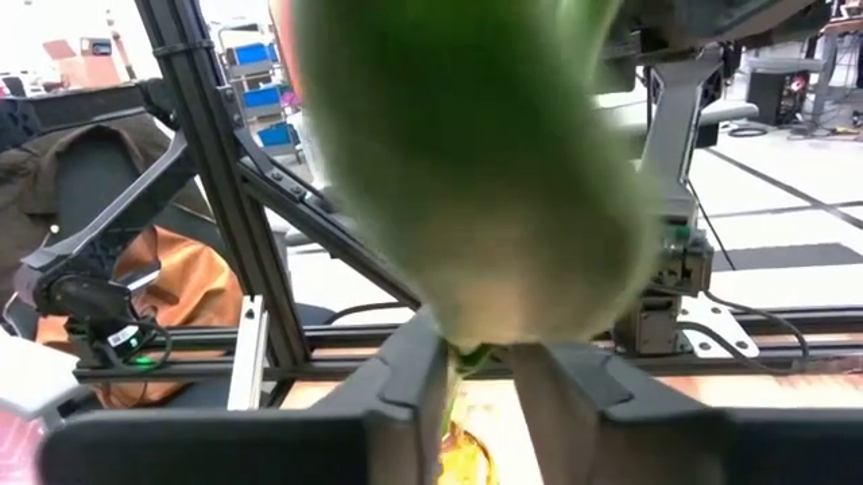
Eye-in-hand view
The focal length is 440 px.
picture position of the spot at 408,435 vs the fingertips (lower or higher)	lower
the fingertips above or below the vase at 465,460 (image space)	above
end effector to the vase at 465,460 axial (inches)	3
